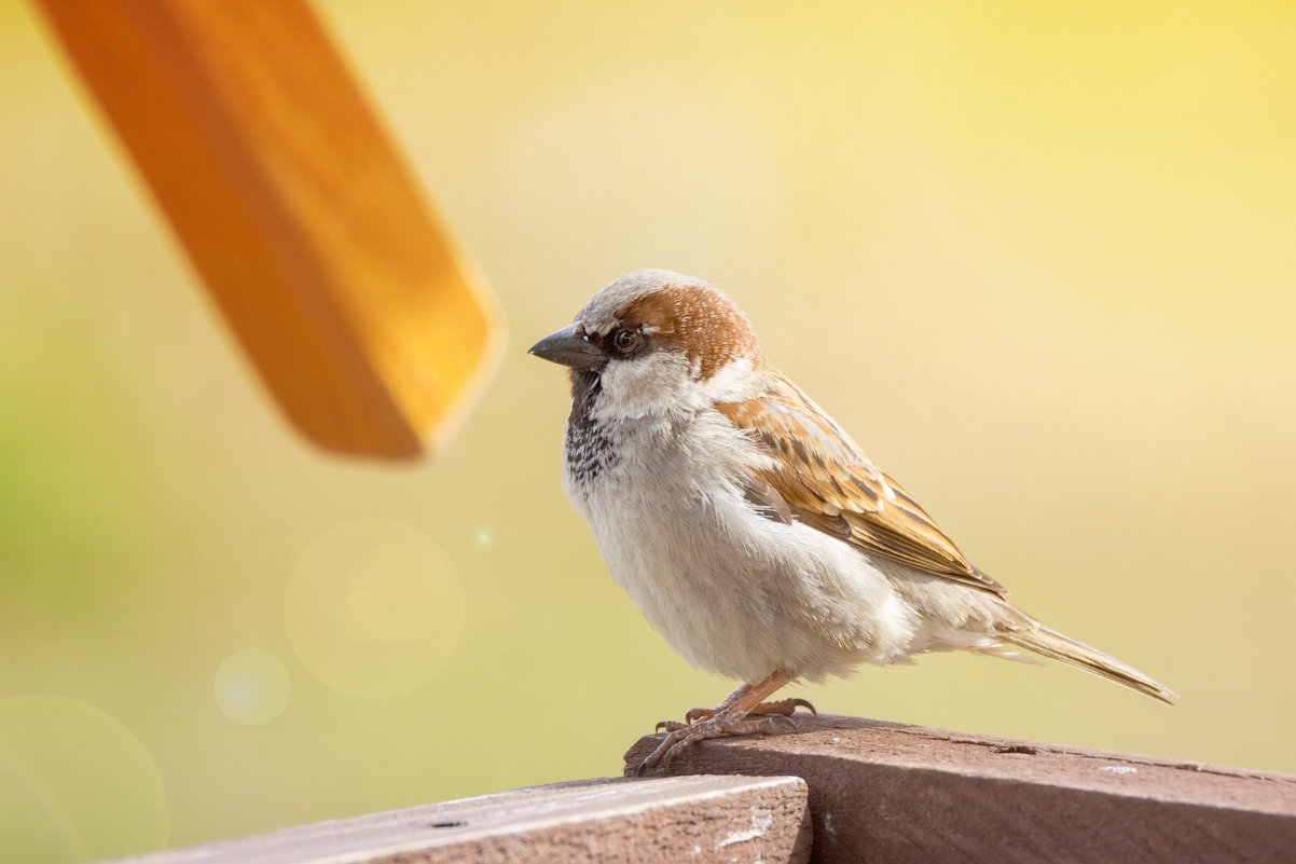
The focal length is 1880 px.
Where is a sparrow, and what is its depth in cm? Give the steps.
Position in the image: (758, 513)
Edge pixels: (556, 332), (1168, 701)
Size in the image = √((1168 − 556)² + (701 − 332)²) = 715 px
Real size ≈ 13.7 cm
Depth = focal length × real size / size in the image = 1880 × 13.7 / 715 = 36.0 cm
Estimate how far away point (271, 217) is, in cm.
28.4
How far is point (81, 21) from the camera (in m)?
0.28
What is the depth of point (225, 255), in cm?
29.3
